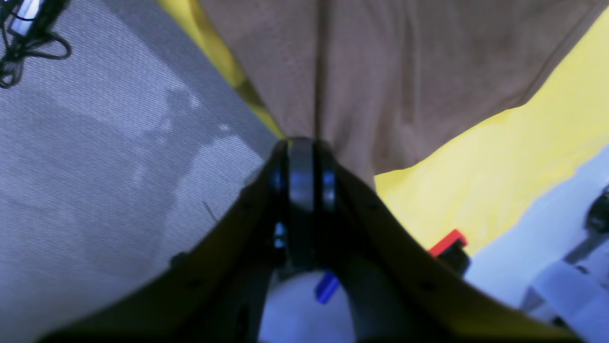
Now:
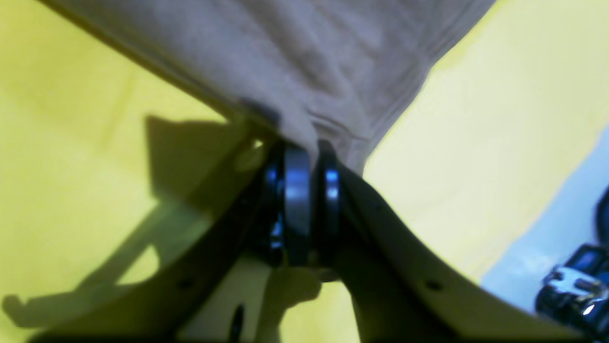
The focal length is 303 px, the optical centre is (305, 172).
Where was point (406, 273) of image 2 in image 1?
on the gripper
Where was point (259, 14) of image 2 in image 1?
out of view
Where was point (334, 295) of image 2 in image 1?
[494, 153]
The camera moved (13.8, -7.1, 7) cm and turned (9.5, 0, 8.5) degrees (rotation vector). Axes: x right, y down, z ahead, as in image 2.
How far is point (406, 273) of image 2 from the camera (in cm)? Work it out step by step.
Match in image 1: it moves with the camera, so can't triangulate
Depth ≈ 6.0 cm
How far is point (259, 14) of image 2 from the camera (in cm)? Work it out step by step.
Match in image 1: out of view, so can't triangulate
Depth ≈ 10.4 cm
